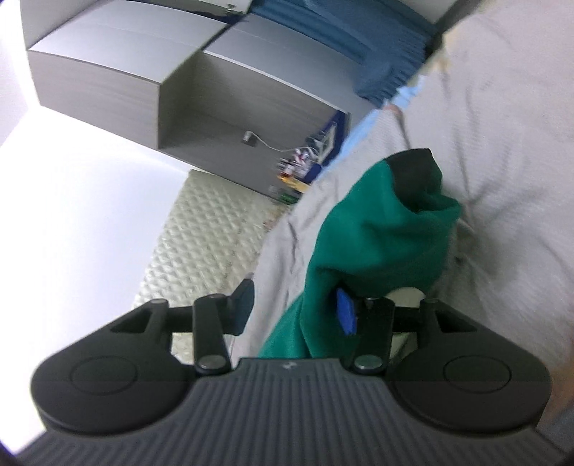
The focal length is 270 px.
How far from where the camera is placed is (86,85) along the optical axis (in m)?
0.963

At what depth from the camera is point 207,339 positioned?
6.5cm

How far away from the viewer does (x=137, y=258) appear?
1.091 meters

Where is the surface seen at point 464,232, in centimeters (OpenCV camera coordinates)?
(18.5, 1.1, 24.2)

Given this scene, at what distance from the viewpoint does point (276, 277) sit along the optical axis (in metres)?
0.841

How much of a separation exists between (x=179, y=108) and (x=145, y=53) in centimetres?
41.8

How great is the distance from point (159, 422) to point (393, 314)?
73 mm

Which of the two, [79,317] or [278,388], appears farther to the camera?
[79,317]

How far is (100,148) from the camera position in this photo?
46.49 inches

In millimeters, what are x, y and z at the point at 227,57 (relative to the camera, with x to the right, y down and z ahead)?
(-354, -911, 1227)

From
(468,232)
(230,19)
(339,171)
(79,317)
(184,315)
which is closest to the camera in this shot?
(184,315)

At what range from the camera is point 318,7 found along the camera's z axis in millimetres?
962

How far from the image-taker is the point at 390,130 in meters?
0.451

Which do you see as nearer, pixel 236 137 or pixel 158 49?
pixel 158 49

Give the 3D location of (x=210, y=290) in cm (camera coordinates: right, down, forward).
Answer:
(-33.3, 28.2, 103.6)

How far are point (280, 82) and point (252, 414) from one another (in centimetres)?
151.5

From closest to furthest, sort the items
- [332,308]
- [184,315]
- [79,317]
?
[184,315] < [332,308] < [79,317]

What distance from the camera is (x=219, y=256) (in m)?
1.098

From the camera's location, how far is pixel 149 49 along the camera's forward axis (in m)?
1.037

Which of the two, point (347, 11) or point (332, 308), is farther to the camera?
point (347, 11)

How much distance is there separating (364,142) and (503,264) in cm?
46.7

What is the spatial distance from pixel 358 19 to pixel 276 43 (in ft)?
2.076

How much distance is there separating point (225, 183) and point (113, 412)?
1264 millimetres
